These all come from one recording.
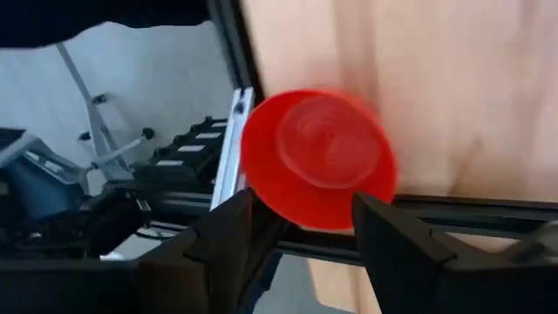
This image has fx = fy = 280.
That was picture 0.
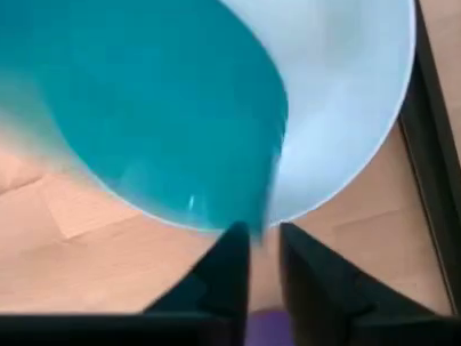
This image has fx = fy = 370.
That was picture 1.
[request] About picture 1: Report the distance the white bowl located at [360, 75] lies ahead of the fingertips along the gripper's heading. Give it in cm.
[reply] About 8.1 centimeters along the axis.
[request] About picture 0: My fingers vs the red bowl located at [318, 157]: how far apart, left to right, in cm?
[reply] I'd say 2.5 centimeters right.
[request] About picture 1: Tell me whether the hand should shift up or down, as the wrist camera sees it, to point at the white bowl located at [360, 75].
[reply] Looks like up.
